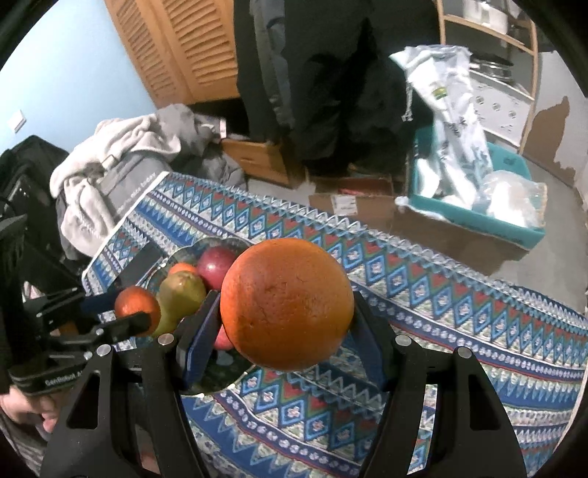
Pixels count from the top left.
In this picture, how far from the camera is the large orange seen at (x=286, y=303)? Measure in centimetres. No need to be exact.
8 centimetres
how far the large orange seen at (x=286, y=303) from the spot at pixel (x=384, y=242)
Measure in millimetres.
247 millimetres
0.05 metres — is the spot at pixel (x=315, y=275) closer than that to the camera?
no
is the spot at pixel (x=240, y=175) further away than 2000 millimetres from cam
no
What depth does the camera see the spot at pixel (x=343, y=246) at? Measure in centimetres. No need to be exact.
32 centimetres
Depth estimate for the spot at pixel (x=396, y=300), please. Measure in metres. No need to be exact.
0.26 metres
